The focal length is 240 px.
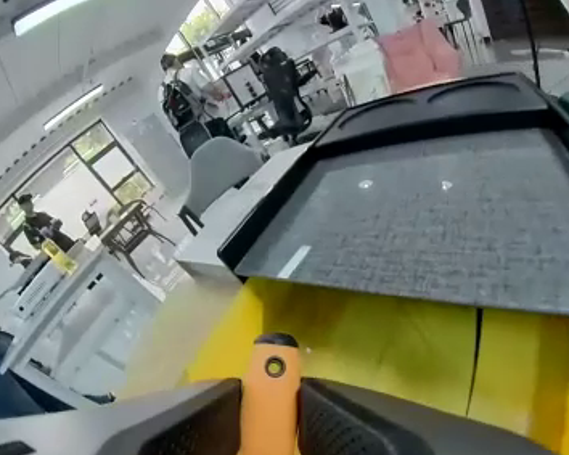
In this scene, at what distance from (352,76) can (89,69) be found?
463.3 centimetres

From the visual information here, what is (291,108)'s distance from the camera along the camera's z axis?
2.36 metres

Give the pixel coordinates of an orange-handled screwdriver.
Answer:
(267,436)

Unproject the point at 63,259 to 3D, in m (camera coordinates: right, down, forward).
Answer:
(-0.810, 0.091, 0.697)

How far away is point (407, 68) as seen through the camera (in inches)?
71.98

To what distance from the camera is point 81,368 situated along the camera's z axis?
0.68 m

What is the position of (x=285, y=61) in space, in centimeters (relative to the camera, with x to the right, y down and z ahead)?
(2.5, -159.6, 218.4)

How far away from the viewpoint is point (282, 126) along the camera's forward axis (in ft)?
8.12

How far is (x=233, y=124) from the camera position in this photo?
2.77 metres

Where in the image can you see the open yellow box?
[399,341]

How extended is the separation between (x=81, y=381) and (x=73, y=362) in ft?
0.29

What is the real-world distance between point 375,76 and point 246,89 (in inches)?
97.02

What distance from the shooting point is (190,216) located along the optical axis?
44.39 inches

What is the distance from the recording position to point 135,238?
2.72 metres

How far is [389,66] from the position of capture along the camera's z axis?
6.182 feet
